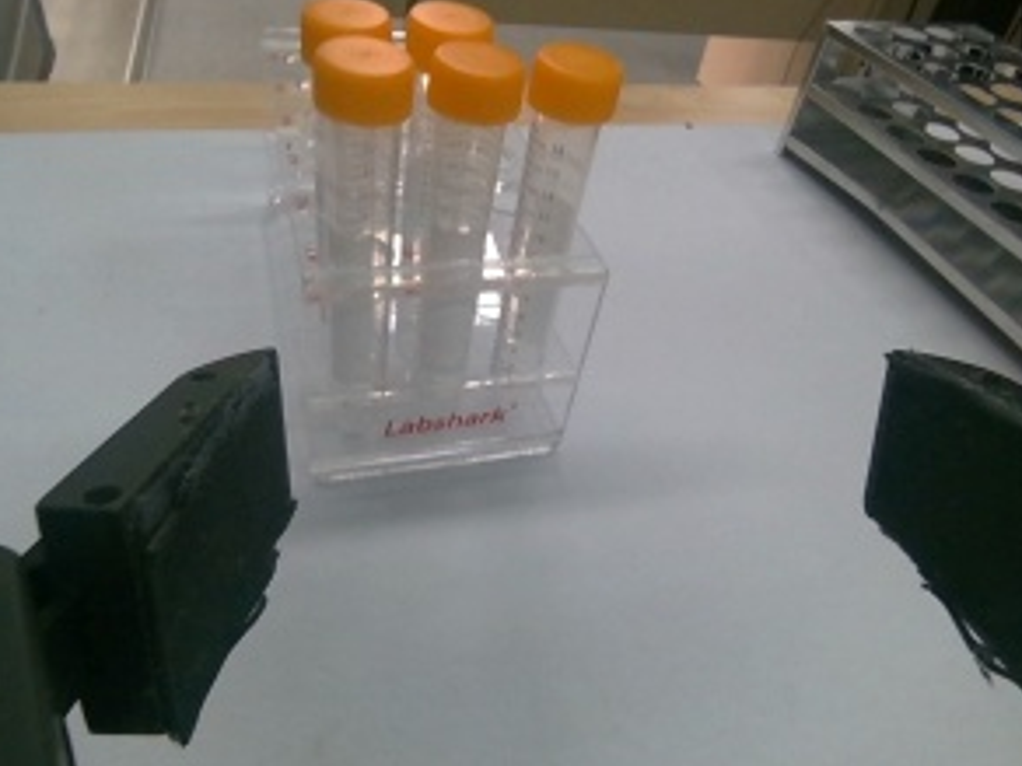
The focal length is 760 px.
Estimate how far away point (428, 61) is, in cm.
17.7
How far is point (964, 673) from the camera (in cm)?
20.8
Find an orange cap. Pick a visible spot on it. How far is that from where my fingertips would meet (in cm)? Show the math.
Where the fingertips would meet: at (567, 395), depth: about 11.2 cm
Orange cap: at (575, 71), depth: about 16.6 cm
Forward = object depth - fingertip depth = 16.6 - 11.2 = 5.4 cm
Right of the fingertips: about 0.7 cm
Down from the fingertips: about -7.0 cm
Total distance = sqrt(forward^2 + right^2 + down^2) = sqrt(5.4^2 + 0.7^2 + (-7.0)^2) = 8.9 cm
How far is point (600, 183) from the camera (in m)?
0.378
